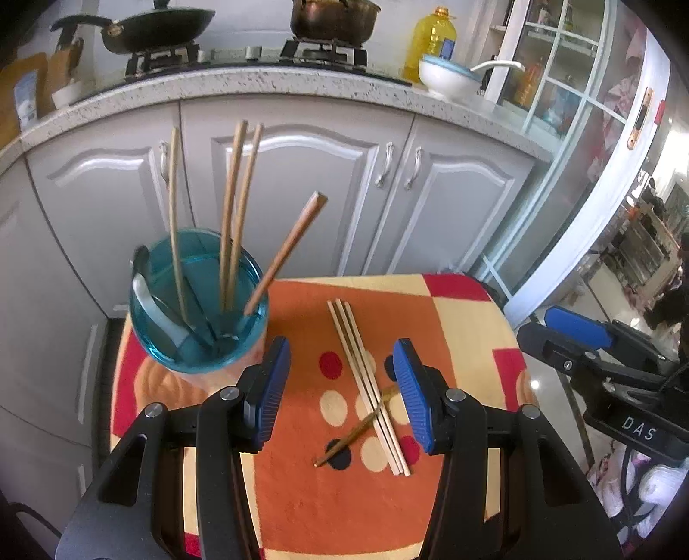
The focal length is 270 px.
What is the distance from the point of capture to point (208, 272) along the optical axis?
0.760 ft

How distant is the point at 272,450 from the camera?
0.737ft

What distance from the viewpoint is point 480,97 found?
713 millimetres

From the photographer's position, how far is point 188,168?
413mm

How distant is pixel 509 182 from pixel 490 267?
35.1cm

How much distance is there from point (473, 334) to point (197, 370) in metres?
0.370

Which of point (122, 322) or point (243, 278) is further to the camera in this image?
point (122, 322)

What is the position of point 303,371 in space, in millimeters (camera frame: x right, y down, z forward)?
(-43, 104, 290)

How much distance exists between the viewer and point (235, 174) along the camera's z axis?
0.603ft

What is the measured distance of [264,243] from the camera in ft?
2.005

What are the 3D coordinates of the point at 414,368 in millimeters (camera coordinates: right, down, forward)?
(27, 32, 93)

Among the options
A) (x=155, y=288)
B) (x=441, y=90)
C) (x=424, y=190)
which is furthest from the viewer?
(x=424, y=190)

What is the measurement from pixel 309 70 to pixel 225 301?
403mm

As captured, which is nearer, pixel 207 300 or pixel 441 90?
pixel 207 300

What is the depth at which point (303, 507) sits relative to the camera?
0.621ft

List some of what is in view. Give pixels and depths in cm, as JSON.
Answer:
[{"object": "spoon", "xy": [144, 297], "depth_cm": 16.2}, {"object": "darker chopstick", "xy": [349, 440], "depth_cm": 24.4}]

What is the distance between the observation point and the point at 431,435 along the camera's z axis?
65 mm

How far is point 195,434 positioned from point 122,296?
2.753 feet
